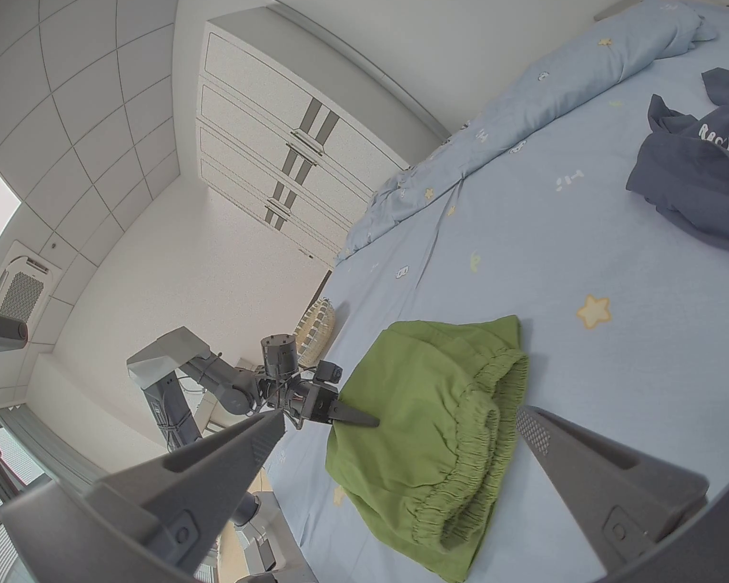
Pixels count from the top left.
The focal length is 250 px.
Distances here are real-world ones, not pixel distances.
The straight-line distance between pixel (466, 67) and pixel (461, 461) is 173 cm.
Comparing how far pixel (388, 352) and pixel (466, 67) are from the camera, the nearer is pixel (388, 352).
In this photo, of pixel (317, 510) and pixel (388, 98), the more distant one is pixel (388, 98).
Between pixel (461, 461) and pixel (320, 187), the more distant from the lens is pixel (320, 187).
The distance from the camera to pixel (226, 255) comes out to 334 cm.
